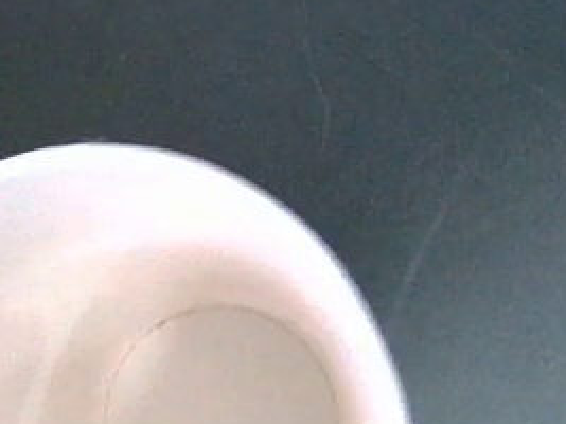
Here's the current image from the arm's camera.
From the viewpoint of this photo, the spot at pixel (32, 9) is 24.7 centimetres away.
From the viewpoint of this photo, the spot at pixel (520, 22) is 21.9 centimetres away.
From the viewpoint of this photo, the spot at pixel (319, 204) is 22.2 centimetres away.
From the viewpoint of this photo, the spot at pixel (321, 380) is 20.5 centimetres away.
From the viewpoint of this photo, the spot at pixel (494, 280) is 21.1 centimetres away.
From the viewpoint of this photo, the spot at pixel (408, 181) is 21.9 centimetres away.
